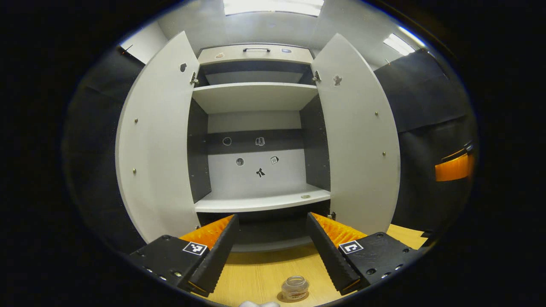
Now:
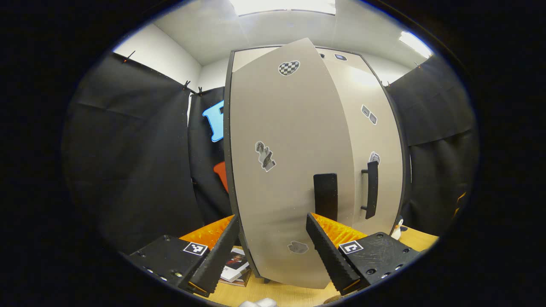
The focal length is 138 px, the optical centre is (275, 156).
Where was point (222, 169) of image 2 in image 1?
hidden
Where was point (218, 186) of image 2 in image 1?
hidden
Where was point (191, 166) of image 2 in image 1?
hidden
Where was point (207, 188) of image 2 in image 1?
hidden
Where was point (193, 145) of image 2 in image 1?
hidden
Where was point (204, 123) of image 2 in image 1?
hidden
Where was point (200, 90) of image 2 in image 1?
hidden
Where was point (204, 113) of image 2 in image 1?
hidden
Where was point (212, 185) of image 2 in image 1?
hidden
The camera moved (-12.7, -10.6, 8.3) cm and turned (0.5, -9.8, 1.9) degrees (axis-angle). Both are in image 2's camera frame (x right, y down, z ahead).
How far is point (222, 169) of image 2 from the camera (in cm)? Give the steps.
Same point in image 1: hidden, so can't triangulate
Depth by eye ≈ 88.2 cm
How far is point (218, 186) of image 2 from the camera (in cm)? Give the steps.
Same point in image 1: hidden, so can't triangulate
Depth by eye ≈ 88.1 cm
